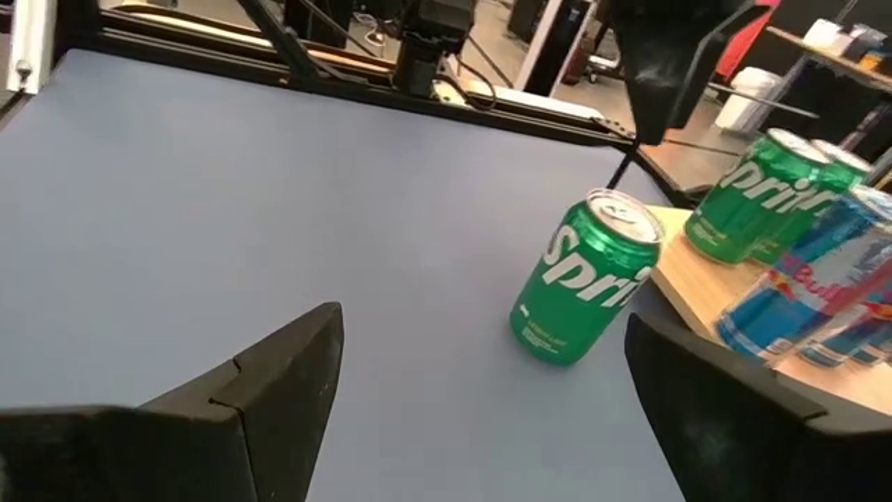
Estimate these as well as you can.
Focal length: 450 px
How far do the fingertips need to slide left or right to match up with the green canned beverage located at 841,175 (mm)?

right 320mm

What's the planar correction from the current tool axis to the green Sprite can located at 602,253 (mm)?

right 76mm; down 37mm

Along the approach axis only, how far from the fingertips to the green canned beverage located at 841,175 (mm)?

roughly 285mm

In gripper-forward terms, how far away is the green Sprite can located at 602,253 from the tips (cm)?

roughly 15.1cm

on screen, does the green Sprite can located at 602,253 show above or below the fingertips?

above

